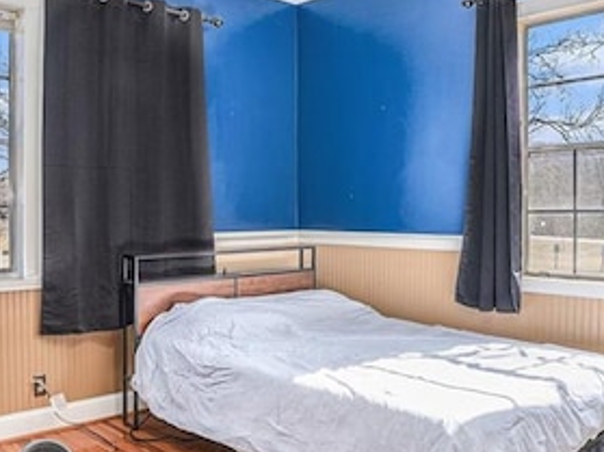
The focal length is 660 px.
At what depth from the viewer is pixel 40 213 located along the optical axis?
3.35 m

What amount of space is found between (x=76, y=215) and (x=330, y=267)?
1903 millimetres

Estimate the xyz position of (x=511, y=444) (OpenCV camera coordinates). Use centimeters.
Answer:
(67, 72, 233)

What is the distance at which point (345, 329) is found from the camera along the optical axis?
144 inches

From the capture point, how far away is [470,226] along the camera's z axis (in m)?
3.81

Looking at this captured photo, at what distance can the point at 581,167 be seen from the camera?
12.1 feet

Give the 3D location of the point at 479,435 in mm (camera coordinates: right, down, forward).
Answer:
(547, 667, 2244)

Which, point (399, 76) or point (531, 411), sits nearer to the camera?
point (531, 411)

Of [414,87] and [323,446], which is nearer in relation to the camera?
[323,446]

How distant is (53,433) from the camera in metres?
3.39

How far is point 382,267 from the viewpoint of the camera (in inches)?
172

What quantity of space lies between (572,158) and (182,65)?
220cm

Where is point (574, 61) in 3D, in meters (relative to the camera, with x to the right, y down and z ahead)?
(1.40, -0.87, 3.73)

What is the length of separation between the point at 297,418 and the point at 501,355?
3.45 feet

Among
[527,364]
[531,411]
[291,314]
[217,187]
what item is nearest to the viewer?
[531,411]

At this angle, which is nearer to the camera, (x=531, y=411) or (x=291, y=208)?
(x=531, y=411)

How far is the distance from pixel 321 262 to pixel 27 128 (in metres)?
2.26

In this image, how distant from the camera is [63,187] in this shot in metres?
3.37

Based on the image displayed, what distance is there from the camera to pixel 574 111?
3.73 m

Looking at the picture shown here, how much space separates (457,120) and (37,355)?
8.89 feet

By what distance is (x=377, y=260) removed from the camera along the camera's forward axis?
4403 mm

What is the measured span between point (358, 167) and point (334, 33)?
952 mm

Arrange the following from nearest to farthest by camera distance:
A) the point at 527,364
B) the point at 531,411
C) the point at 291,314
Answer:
the point at 531,411, the point at 527,364, the point at 291,314
